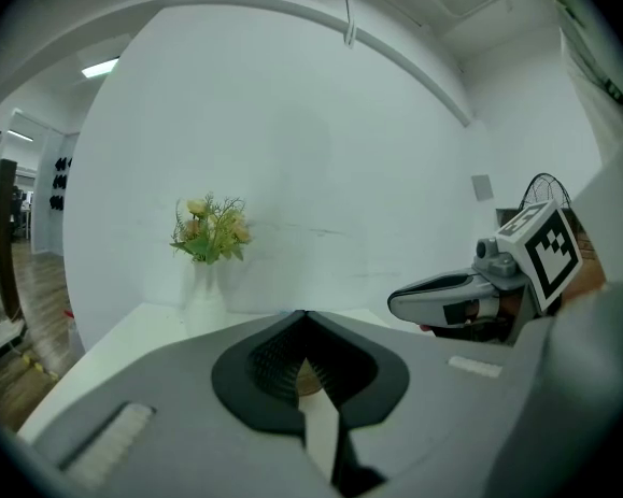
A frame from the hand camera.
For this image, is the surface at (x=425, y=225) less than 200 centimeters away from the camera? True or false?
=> true
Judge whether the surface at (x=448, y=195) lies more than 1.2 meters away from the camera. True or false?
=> false
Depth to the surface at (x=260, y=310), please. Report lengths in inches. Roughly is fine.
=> 19 inches
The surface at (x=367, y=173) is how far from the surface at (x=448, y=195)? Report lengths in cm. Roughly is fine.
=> 64 centimeters
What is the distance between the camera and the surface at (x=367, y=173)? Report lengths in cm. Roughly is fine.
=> 56 centimeters
